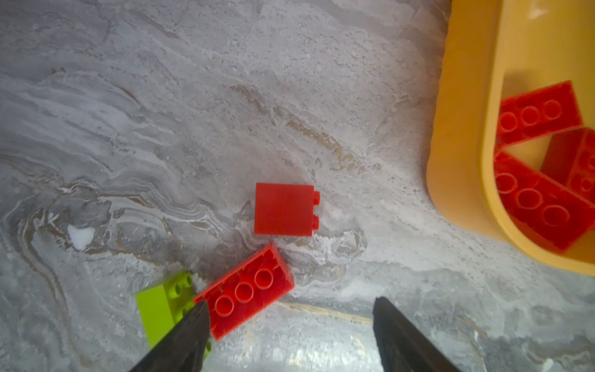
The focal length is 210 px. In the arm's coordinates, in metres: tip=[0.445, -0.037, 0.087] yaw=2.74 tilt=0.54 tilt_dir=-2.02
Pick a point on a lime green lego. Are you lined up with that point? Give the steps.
Lime green lego: at (164, 301)
Spot straight below the gripper: (290, 271)
Offset right in the picture ≈ -0.081 m
Offset up in the picture ≈ -0.014 m
Picture right, in the arm's axes = (cos(yaw), sin(yaw)) = (cos(2.74), sin(2.74)) = (-0.920, 0.391)
Picture up, in the arm's axes = (-sin(yaw), cos(yaw)) = (-0.391, -0.920)
Move = offset right × picture right + offset up × picture up = -0.081 × (-0.920, 0.391) + (-0.014) × (-0.391, -0.920) = (0.080, -0.019) m
Goal = tip + move = (0.445, -0.037) + (0.080, -0.019) = (0.525, -0.056) m
Length of the move = √(0.080² + (-0.019)²) = 0.082 m
Lined up (within 0.02 m)? 0.082 ≥ 0.02, so no
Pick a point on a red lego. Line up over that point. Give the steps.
Red lego: at (284, 216)
Spot straight below the gripper: (290, 271)
Offset right in the picture ≈ -0.005 m
Offset up in the picture ≈ 0.037 m
Picture right, in the arm's axes = (cos(yaw), sin(yaw)) = (cos(2.74), sin(2.74)) = (-0.920, 0.391)
Picture up, in the arm's axes = (-sin(yaw), cos(yaw)) = (-0.391, -0.920)
Move = offset right × picture right + offset up × picture up = -0.005 × (-0.920, 0.391) + 0.037 × (-0.391, -0.920) = (-0.010, -0.036) m
Goal = tip + move = (0.445, -0.037) + (-0.010, -0.036) = (0.435, -0.073) m
Length of the move = √((-0.010)² + (-0.036)²) = 0.037 m
Lined up already (within 0.02 m)? 0.037 ≥ 0.02, so no
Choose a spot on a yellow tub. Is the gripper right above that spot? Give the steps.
Yellow tub: at (519, 45)
Spot straight below the gripper: (290, 271)
Offset right in the picture ≈ 0.188 m
Offset up in the picture ≈ 0.166 m
Picture right, in the arm's axes = (cos(yaw), sin(yaw)) = (cos(2.74), sin(2.74)) = (-0.920, 0.391)
Picture up, in the arm's axes = (-sin(yaw), cos(yaw)) = (-0.391, -0.920)
Move = offset right × picture right + offset up × picture up = 0.188 × (-0.920, 0.391) + 0.166 × (-0.391, -0.920) = (-0.238, -0.079) m
Goal = tip + move = (0.445, -0.037) + (-0.238, -0.079) = (0.207, -0.116) m
Length of the move = √((-0.238)² + (-0.079)²) = 0.251 m
Lined up (within 0.02 m)? 0.251 ≥ 0.02, so no
